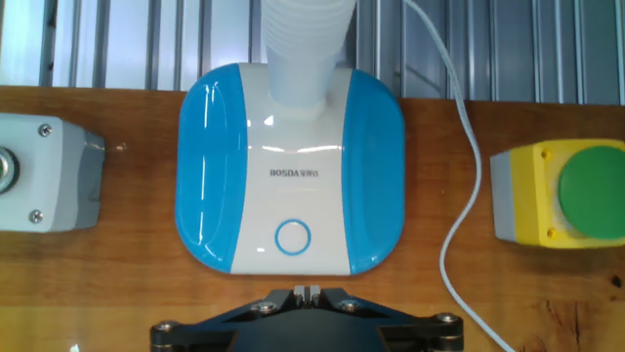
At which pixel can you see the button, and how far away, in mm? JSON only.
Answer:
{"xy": [293, 237], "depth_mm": 314}

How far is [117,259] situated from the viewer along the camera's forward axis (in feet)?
1.087

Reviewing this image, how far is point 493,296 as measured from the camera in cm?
35.6

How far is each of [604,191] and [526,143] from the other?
0.098m

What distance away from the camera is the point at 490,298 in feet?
1.164

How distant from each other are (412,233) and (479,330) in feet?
0.301

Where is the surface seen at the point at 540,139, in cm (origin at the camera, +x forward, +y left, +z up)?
(38.3, -19.4, 2.8)

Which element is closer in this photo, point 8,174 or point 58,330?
point 8,174

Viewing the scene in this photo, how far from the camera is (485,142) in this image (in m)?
0.378

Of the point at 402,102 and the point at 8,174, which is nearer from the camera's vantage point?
the point at 8,174

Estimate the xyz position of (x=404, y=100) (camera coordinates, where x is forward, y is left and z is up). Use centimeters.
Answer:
(37.6, -7.6, 6.1)

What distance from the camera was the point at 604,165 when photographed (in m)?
0.294

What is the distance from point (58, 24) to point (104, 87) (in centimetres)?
6.6

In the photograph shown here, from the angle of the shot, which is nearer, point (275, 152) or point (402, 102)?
point (275, 152)

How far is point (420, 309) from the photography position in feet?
1.139

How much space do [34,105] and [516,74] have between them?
40.1 centimetres

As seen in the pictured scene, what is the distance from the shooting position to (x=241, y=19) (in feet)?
1.242

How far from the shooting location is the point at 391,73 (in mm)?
383
